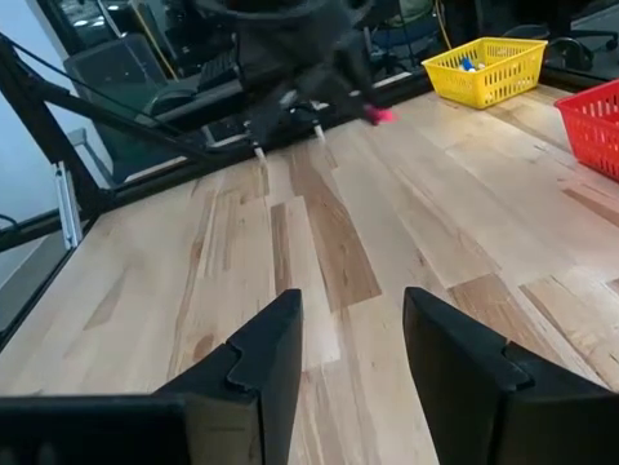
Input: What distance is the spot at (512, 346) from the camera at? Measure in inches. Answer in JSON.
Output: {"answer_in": 2.8}
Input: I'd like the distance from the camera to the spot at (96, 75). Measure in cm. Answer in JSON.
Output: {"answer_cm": 241.5}
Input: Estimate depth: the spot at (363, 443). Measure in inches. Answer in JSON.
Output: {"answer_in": 9.1}
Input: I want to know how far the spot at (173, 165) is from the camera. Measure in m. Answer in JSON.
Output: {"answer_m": 0.778}
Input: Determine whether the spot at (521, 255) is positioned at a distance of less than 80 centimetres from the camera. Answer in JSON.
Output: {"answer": true}
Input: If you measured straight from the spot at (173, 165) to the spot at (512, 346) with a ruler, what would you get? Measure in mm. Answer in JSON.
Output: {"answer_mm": 776}
